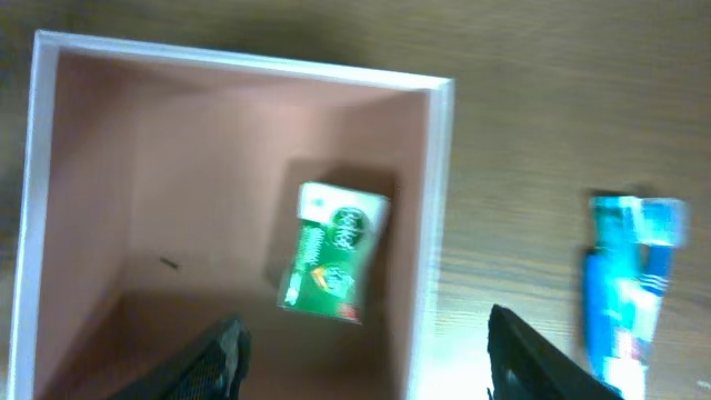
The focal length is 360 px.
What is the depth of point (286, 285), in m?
0.263
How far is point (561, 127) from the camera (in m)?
0.280
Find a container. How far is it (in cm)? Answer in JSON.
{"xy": [181, 133], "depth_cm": 25.6}
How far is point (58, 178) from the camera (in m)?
0.175
